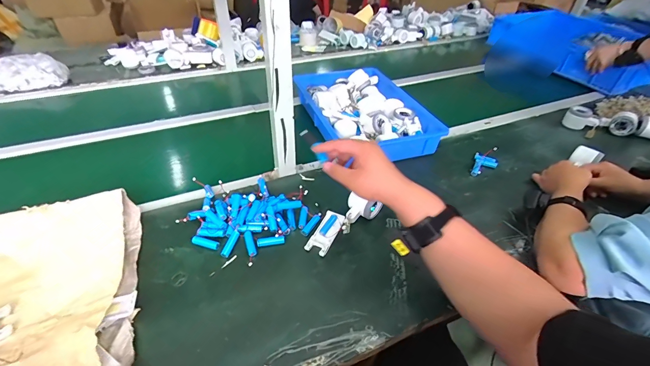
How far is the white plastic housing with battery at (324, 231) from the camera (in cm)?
61.1
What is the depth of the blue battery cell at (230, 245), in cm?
58.9
